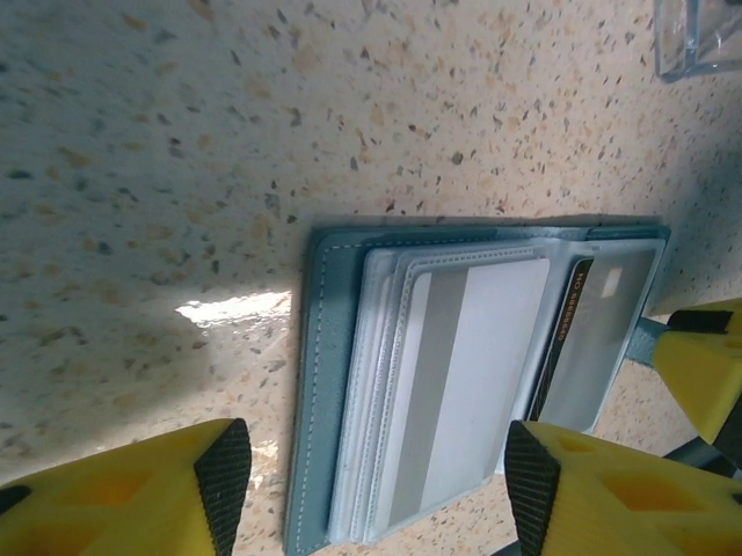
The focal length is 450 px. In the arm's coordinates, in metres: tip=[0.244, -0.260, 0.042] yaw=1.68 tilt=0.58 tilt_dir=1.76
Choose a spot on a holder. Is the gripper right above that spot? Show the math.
Holder: at (319, 382)
Where the gripper would land: (321, 378)
Gap right in the picture ≈ -0.001 m
Gap up in the picture ≈ -0.001 m
Picture right, in the arm's axes = (cos(yaw), sin(yaw)) = (cos(1.68), sin(1.68)) = (-0.109, 0.994)
Picture up, in the arm's axes = (-sin(yaw), cos(yaw)) = (-0.994, -0.109)
Move = gap right × picture right + gap up × picture up = -0.001 × (-0.109, 0.994) + (-0.001) × (-0.994, -0.109) = (0.001, -0.001) m
Goal = tip + move = (0.244, -0.260) + (0.001, -0.001) = (0.245, -0.261) m
Distance to move = √(0.001² + (-0.001)²) = 0.001 m
Lined up (within 0.02 m)? 0.001 < 0.02, so yes
